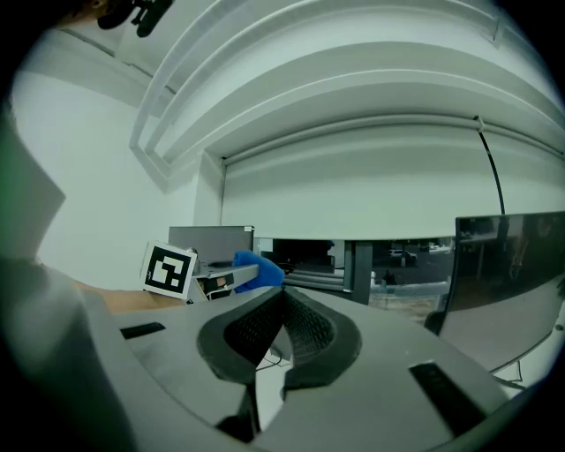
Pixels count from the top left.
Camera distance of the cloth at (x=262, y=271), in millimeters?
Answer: About 252 mm.
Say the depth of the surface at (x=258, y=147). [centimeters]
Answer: That's 79.4 cm.
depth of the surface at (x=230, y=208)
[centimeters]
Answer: Maybe 91.4 cm.
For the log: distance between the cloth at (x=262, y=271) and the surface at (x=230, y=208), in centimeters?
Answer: It's about 77.3 cm.
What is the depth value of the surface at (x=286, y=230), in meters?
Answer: Roughly 0.701 m.
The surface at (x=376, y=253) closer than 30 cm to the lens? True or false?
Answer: false
